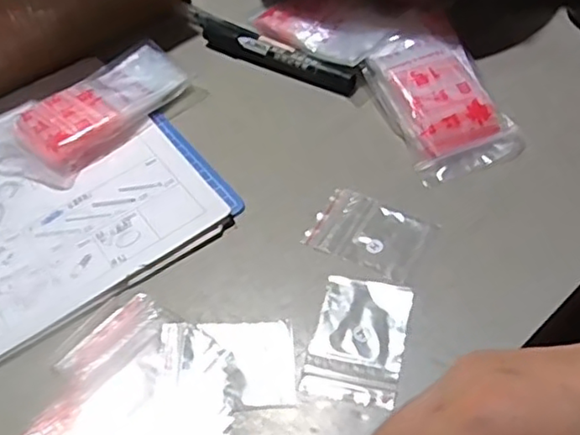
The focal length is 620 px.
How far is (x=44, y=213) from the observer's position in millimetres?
407

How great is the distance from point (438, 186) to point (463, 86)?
79 millimetres

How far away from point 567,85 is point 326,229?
0.710 ft

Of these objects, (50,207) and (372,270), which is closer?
(372,270)

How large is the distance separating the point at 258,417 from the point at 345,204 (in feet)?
0.47

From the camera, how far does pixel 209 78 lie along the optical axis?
0.48 m

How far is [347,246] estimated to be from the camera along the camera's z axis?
37.2cm

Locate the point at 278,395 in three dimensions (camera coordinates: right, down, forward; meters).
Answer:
(-0.006, 0.090, 0.319)

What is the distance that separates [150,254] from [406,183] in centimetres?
16.6

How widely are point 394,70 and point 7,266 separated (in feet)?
0.93

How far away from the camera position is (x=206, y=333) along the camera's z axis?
0.34 metres

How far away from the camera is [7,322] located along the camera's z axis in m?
0.36

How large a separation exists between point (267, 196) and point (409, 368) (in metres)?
0.15

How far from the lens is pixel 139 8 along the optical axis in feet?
1.76

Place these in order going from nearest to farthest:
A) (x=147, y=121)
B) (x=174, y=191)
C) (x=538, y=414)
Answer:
(x=538, y=414) → (x=174, y=191) → (x=147, y=121)

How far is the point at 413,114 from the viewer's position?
41.5cm

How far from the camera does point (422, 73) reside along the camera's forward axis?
429 millimetres

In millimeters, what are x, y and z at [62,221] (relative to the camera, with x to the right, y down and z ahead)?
(-144, 2, 401)

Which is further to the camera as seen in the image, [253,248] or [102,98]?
[102,98]

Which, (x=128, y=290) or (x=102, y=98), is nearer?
(x=128, y=290)

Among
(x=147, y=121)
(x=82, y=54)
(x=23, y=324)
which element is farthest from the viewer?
(x=82, y=54)

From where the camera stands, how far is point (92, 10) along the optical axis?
0.51m

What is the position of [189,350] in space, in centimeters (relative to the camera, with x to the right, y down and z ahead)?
(-5.4, 7.1, 33.5)
